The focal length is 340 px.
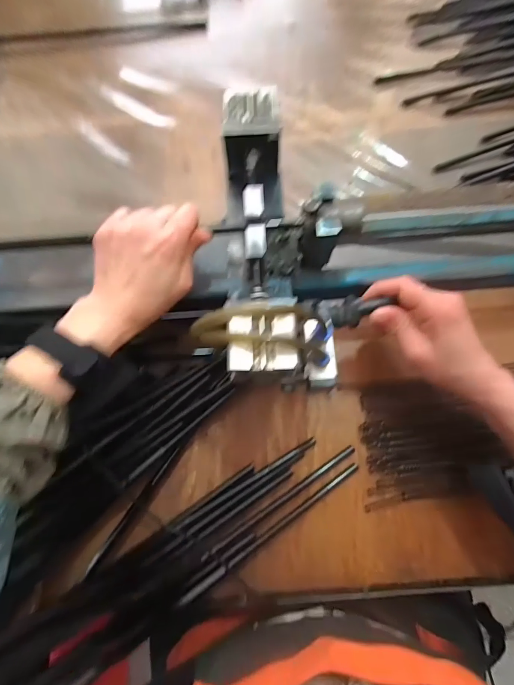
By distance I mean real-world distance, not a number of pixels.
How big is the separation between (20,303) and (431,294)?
0.402m

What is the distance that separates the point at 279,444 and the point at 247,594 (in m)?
0.150

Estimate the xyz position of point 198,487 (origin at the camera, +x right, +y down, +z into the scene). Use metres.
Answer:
(-0.064, 0.160, 0.377)

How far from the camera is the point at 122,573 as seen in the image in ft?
1.057

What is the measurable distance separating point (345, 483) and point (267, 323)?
0.222 meters

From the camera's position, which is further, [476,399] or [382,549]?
[382,549]

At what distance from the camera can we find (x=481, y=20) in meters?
0.518

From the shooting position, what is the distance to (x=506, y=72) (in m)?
0.495

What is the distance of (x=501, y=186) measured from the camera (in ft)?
1.425

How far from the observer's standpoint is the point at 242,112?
0.318 m

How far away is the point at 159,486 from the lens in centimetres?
37.1

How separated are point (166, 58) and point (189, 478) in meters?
0.639

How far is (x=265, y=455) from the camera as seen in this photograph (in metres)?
0.384

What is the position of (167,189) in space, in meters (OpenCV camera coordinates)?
(-0.124, -0.213, 0.477)

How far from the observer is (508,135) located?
1.570 feet

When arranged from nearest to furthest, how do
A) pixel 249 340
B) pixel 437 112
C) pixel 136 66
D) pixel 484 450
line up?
1. pixel 249 340
2. pixel 484 450
3. pixel 437 112
4. pixel 136 66

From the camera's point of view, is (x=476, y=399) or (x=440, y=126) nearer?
(x=476, y=399)

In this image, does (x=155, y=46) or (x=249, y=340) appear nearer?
(x=249, y=340)

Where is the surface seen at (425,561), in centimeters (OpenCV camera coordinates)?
(17.4, 22.5, 35.2)

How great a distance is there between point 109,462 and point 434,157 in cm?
57.1

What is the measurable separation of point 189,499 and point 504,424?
0.313 metres

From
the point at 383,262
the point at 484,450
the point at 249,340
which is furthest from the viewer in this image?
the point at 383,262

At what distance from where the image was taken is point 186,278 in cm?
30.9
